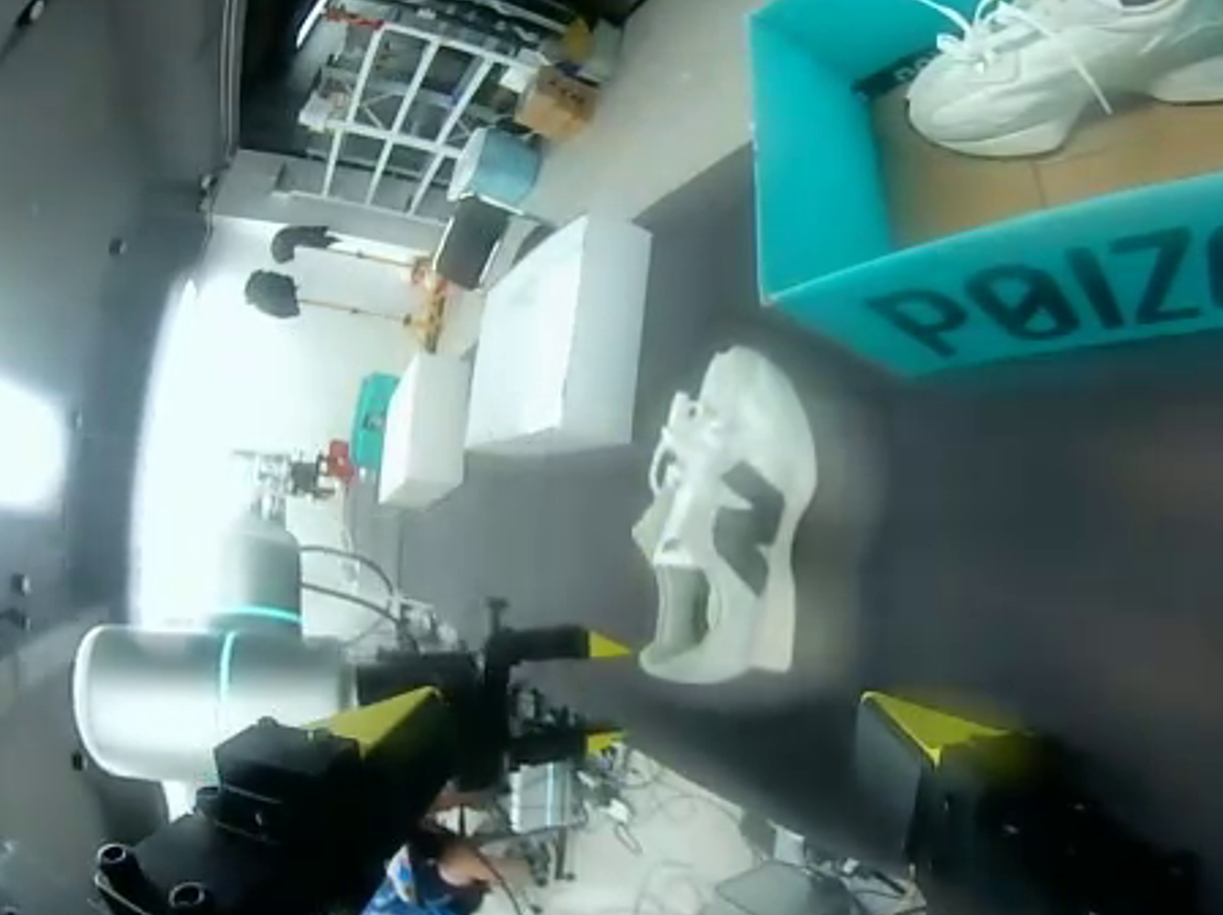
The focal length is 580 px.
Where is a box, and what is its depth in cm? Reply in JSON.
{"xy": [557, 107], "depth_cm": 269.0}
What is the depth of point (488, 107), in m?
3.387
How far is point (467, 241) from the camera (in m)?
1.683
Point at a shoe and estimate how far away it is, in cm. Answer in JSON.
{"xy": [734, 467], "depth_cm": 45.9}
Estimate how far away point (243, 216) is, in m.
3.501
